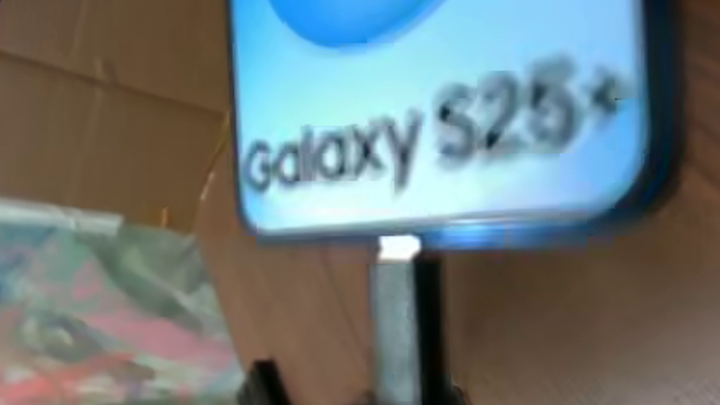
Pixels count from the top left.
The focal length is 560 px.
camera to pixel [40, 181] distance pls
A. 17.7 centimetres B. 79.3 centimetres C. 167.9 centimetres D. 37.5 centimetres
B
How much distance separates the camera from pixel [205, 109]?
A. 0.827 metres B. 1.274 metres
A
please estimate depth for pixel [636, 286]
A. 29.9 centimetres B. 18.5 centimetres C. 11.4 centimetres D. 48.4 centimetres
A
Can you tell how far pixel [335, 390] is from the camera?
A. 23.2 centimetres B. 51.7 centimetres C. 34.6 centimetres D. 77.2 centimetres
B
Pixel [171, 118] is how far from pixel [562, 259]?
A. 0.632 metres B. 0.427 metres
A
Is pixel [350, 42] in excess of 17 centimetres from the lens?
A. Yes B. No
B
